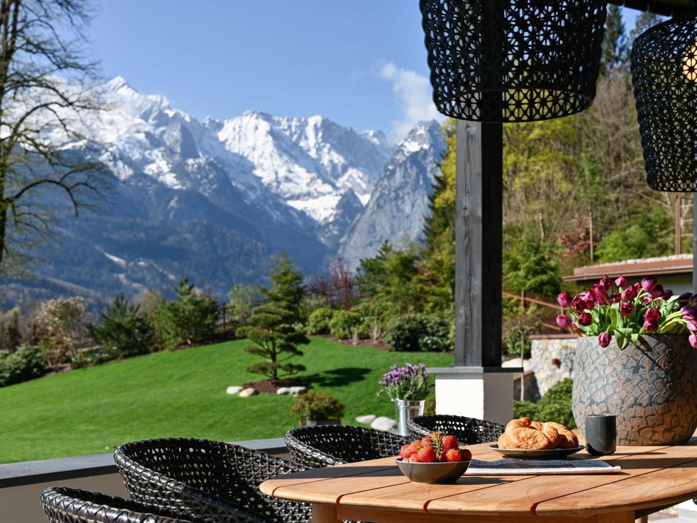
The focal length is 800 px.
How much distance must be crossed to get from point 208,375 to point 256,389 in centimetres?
177

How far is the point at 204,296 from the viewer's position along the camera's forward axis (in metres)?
17.5

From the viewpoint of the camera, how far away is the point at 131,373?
50.7 feet

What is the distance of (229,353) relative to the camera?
16.1 meters

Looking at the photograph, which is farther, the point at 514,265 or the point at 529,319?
the point at 514,265

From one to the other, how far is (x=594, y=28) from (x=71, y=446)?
29.2 feet

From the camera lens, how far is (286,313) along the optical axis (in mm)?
13519

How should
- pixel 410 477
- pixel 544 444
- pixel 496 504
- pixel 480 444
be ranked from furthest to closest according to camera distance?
pixel 480 444 → pixel 544 444 → pixel 410 477 → pixel 496 504

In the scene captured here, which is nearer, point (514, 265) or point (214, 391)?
point (214, 391)

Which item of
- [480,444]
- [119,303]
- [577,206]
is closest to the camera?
[480,444]

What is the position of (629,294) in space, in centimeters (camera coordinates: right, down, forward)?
(84, 10, 236)

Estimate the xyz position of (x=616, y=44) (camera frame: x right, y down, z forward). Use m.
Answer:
(8.69, -7.04, 25.70)

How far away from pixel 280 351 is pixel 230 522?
1258cm

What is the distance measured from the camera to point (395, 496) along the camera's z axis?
148 centimetres

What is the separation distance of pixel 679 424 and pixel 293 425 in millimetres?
9239

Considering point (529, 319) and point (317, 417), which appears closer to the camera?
point (317, 417)

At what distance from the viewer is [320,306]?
63.3ft

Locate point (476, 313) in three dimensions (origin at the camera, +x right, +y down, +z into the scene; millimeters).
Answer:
(546, 222, 3378)

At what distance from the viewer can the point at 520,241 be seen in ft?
58.2

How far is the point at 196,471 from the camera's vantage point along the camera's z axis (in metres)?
2.16

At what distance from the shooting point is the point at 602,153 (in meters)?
20.4

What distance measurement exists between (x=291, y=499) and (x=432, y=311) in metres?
15.5

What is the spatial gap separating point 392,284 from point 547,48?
16.0 meters
